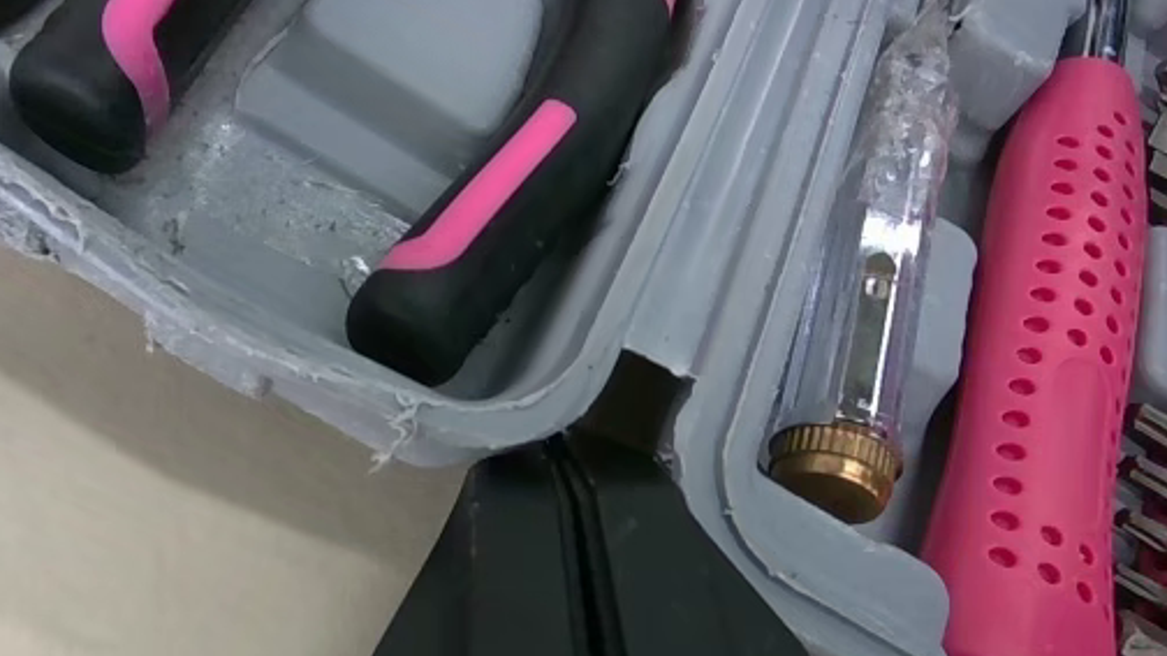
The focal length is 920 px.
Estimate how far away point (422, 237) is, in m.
0.086
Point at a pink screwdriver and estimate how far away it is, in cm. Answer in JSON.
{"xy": [1019, 529], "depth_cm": 9.7}
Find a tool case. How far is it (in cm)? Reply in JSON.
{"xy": [380, 54], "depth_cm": 10.1}
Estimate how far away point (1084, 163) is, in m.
0.122
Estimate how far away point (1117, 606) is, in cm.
10.6
